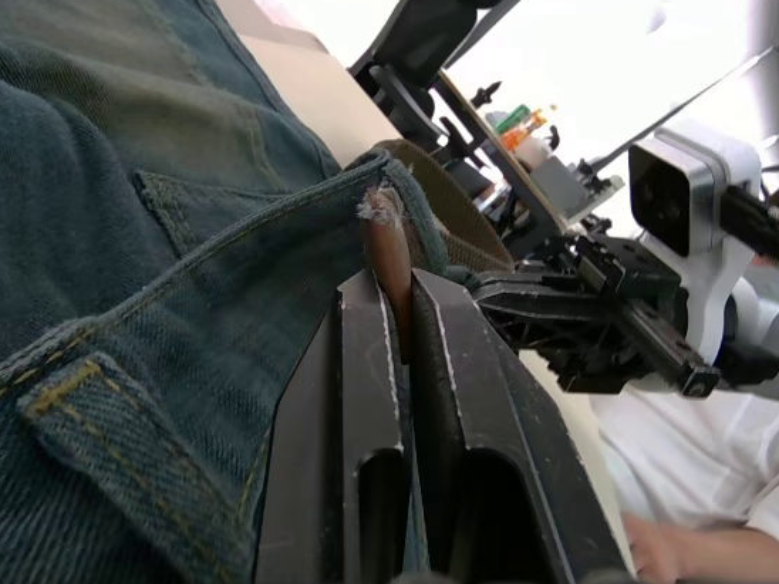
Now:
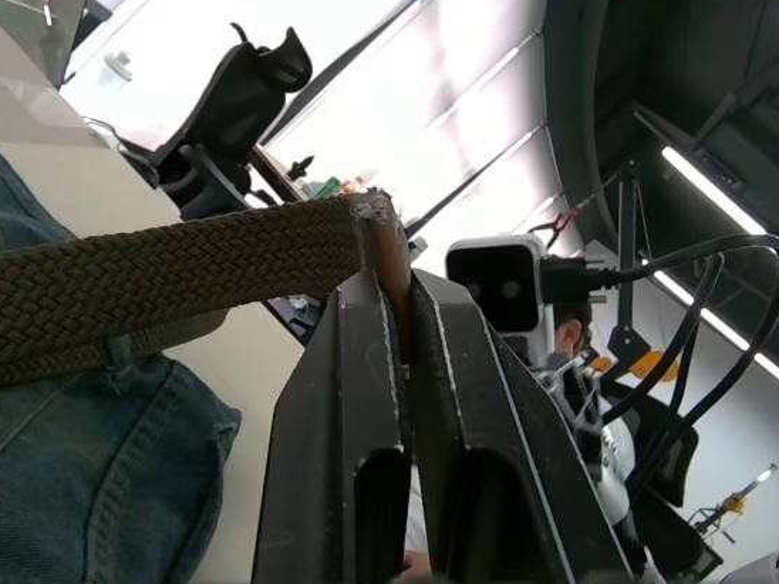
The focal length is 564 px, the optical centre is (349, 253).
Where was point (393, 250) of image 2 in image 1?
moved
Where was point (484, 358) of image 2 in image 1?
on the gripper
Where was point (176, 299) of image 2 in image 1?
moved
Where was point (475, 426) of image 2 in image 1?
on the gripper
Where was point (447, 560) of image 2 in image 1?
on the gripper
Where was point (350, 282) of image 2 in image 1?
on the gripper
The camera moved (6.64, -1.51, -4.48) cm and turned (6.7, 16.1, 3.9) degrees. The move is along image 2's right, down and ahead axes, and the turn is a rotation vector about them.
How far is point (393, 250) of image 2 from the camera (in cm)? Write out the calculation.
Match in image 1: it moved, so can't triangulate
Depth ~ 8.9 cm
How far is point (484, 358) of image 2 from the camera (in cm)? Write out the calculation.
Match in image 1: it moves with the camera, so can't triangulate
Depth ~ 7.0 cm
